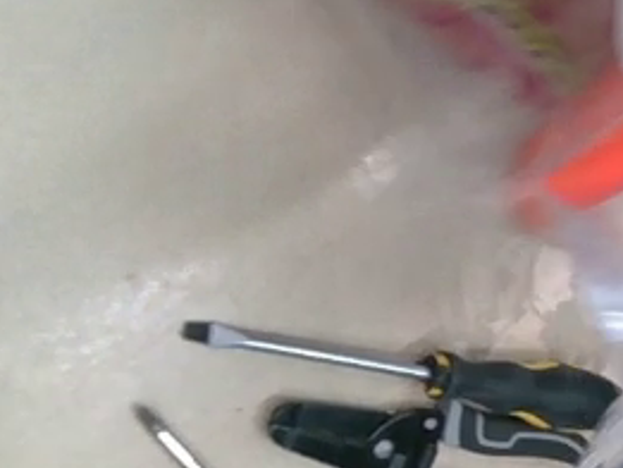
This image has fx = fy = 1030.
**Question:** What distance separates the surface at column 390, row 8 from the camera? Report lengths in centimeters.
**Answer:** around 39 cm

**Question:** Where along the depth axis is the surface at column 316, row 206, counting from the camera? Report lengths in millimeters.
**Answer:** around 388 mm

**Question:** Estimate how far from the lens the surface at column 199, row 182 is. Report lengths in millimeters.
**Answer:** around 367 mm

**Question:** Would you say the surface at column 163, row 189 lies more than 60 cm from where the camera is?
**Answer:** no

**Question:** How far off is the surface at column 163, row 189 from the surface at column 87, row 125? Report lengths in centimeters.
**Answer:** around 3 cm

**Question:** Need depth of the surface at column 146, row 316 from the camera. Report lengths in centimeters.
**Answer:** around 37 cm

